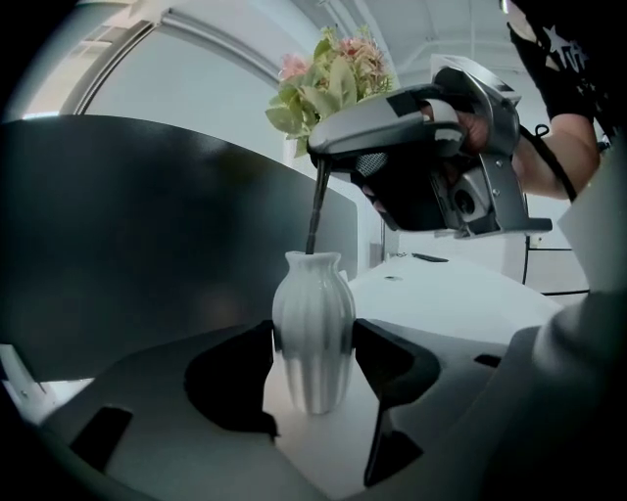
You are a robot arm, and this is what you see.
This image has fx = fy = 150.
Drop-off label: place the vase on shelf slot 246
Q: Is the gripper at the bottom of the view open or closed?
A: Partly open, around the vase
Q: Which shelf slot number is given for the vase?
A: Slot 246
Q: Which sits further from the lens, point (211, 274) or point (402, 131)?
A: point (211, 274)
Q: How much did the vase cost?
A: The photo doesn't show what the vase cost, so I can't tell.
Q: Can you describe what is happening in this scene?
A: A white ribbed vase stands between two black gripper fingers in the foreground. Behind it, a person's hand in a grey and black handheld device holds a bunch of pink flowers and green leaves with its stem at the mouth of the vase. A large dark panel stands to the left in a bright, pale room.
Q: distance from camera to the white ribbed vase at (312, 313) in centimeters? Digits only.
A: 7.2
